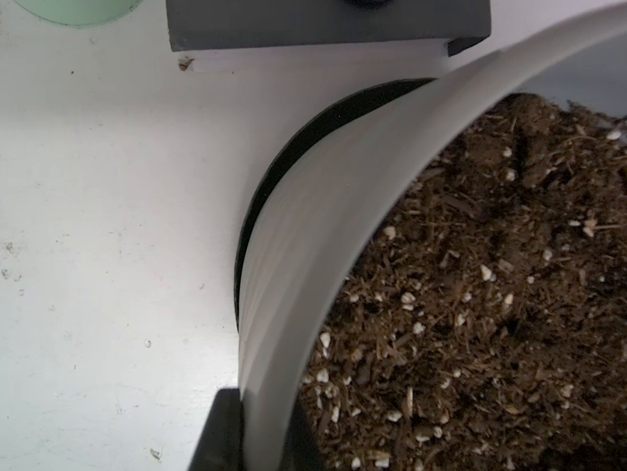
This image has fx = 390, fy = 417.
fingertip-to-soil lateral offset ... right by 89 millimetres
the soil ahead of fingertips along the tool axis ... 36 millimetres
